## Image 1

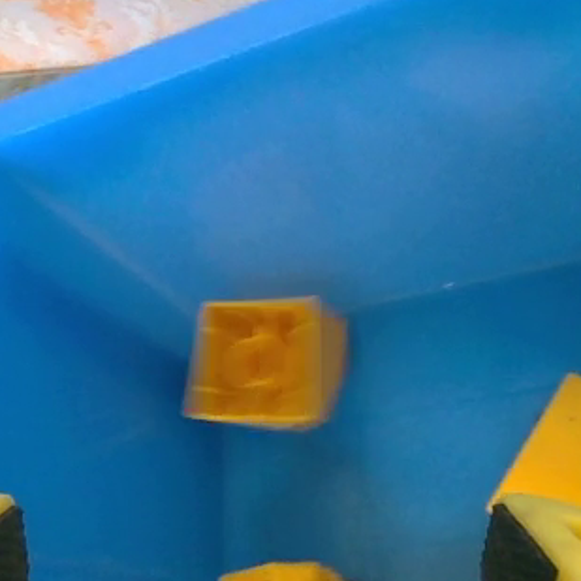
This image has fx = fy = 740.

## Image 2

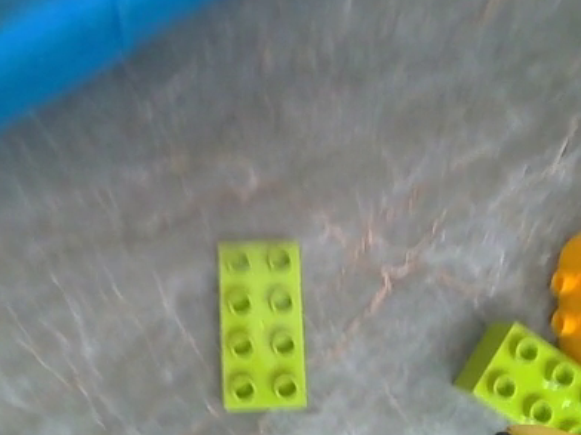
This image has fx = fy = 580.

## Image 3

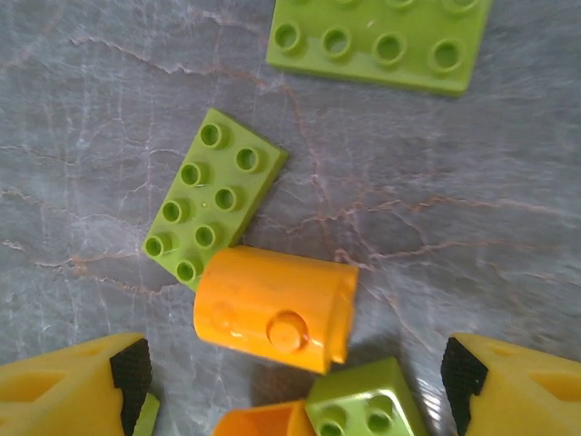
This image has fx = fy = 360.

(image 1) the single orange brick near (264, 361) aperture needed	0.04 metres
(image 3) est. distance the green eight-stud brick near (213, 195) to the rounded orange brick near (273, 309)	0.05 metres
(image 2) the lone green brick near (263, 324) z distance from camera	0.22 metres
